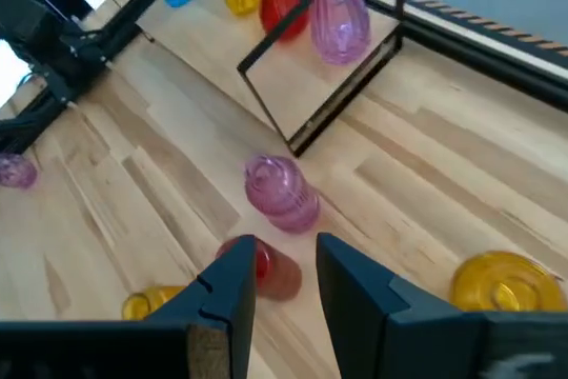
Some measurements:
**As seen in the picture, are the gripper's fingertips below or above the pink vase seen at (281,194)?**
In the picture, the gripper's fingertips are below the pink vase seen at (281,194).

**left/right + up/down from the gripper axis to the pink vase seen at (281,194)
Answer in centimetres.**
Move the gripper 1.4 cm right and 6.5 cm down.

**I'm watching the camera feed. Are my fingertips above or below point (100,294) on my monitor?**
In the frame, the fingertips are above point (100,294).

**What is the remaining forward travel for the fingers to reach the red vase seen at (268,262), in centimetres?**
Around 16.3 cm to go.

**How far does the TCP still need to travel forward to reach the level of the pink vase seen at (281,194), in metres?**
The pink vase seen at (281,194): 0.212 m.

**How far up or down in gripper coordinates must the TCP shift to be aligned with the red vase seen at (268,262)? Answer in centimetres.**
The TCP, moving up or down in gripper coordinates to center on the red vase seen at (268,262), needs to go 11.0 cm down.

